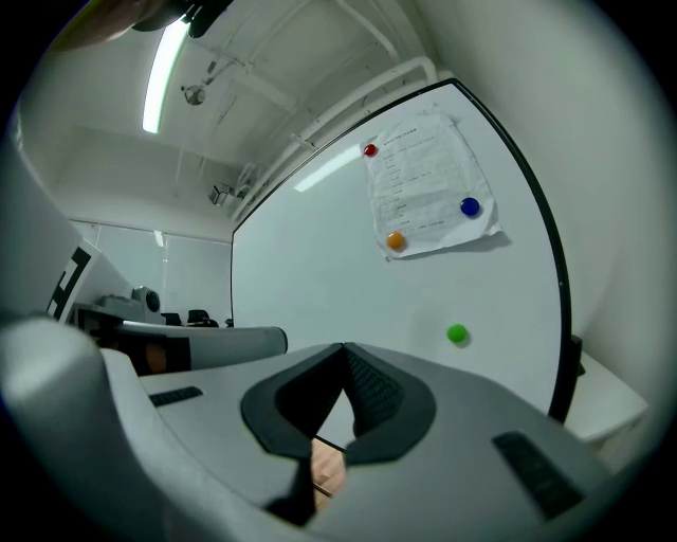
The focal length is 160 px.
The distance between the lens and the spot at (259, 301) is 56.1 centimetres.
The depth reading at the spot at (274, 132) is 176.1 centimetres.
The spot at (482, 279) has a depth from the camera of 18.7 centimetres.
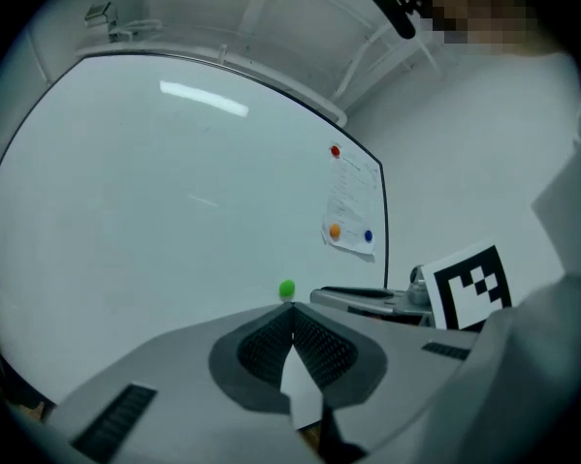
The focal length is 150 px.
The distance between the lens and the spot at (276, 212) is 25.2 centimetres.
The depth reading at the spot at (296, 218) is 27.1 centimetres.
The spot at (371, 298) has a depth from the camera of 12.6 centimetres.
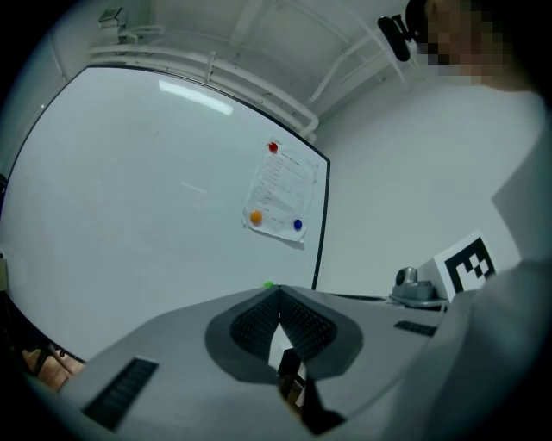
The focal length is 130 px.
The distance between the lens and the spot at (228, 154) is 29.4 centimetres.
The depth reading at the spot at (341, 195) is 119.3 centimetres.
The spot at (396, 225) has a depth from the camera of 72.6 centimetres.
